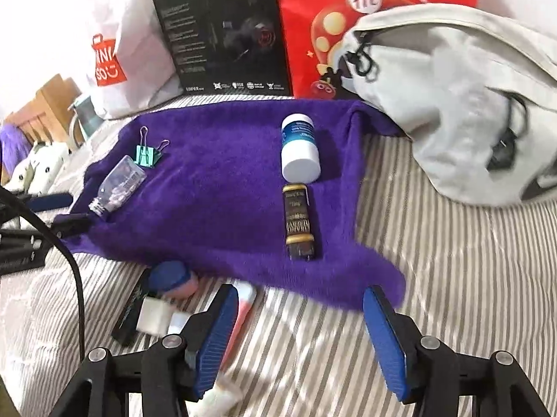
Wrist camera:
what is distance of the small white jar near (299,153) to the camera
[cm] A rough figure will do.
Depth: 23 cm.
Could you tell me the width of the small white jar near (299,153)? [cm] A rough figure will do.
Around 3 cm, I'd say.
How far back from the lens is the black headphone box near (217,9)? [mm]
The black headphone box near (217,9) sits about 265 mm away.
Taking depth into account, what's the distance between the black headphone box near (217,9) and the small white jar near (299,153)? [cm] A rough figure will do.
roughly 26 cm
